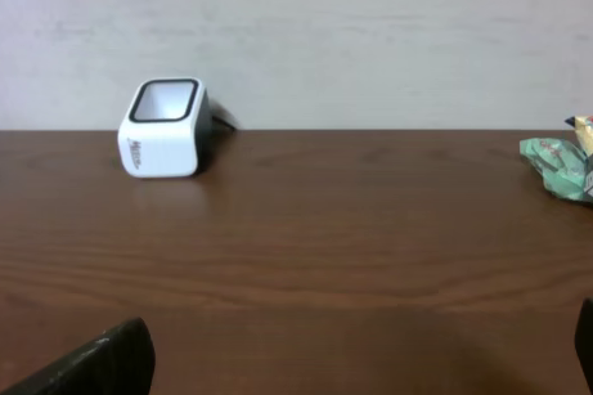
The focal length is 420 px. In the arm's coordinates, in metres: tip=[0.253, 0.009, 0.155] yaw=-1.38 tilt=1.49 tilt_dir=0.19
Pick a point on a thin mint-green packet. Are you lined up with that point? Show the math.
Thin mint-green packet: at (557, 158)
Going straight down, the gripper lands: below the picture
Gap right in the picture: about 0.225 m
Gap up in the picture: about 0.360 m
Picture right, in the arm's axes = (cos(yaw), sin(yaw)) = (cos(-1.38), sin(-1.38)) = (0.190, -0.982)
Picture up, in the arm's axes = (-sin(yaw), cos(yaw)) = (0.982, 0.190)
Move = gap right * picture right + gap up * picture up = 0.225 * (0.190, -0.982) + 0.360 * (0.982, 0.190) = (0.396, -0.153) m
Target = tip + move = (0.253, 0.009) + (0.396, -0.153) = (0.649, -0.144) m
Length of the move = sqrt(0.396^2 + (-0.153)^2) = 0.425 m
Lined up (within 0.02 m)? 0.425 >= 0.02, so no
